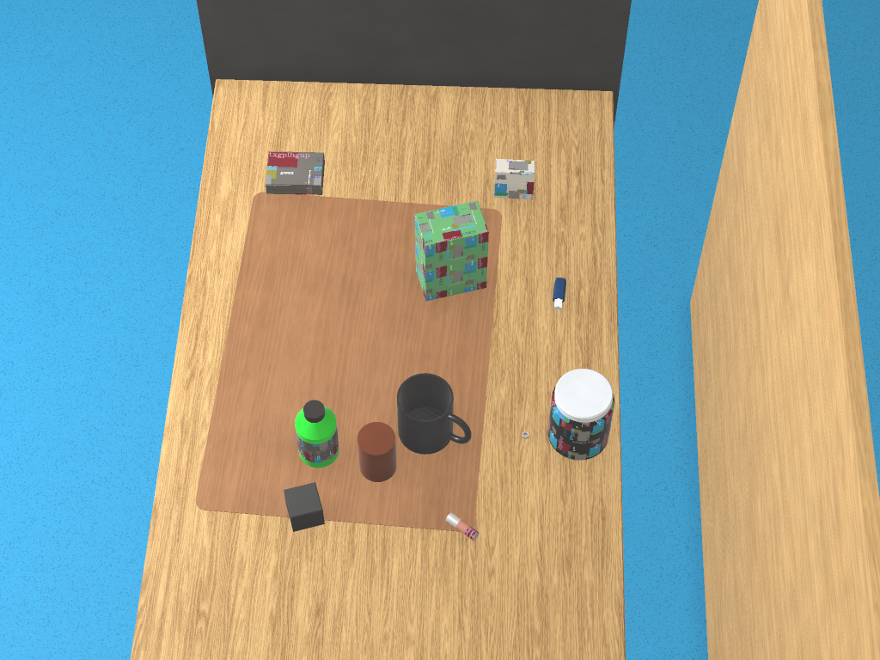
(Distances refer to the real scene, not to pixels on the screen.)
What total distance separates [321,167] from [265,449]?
1.670ft

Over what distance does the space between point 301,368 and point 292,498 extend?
0.813ft

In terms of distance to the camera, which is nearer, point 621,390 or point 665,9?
point 621,390

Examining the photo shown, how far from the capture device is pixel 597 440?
94.74 inches

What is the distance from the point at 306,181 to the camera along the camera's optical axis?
8.838 ft

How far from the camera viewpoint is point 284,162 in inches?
106.88

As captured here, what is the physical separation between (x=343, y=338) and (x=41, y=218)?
1.19 metres

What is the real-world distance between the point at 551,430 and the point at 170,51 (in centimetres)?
172.0

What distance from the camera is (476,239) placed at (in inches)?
98.33

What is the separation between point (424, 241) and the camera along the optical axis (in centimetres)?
248.1

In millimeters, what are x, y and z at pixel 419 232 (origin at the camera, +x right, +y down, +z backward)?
(-30, -146, -2501)

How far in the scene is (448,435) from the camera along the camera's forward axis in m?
2.44

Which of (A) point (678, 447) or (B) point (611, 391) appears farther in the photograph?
(A) point (678, 447)

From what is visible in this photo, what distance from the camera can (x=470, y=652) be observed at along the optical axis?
2288mm

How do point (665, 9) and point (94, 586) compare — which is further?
point (665, 9)

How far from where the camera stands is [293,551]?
7.776 feet

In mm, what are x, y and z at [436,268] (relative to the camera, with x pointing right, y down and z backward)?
(-6, -93, -2533)
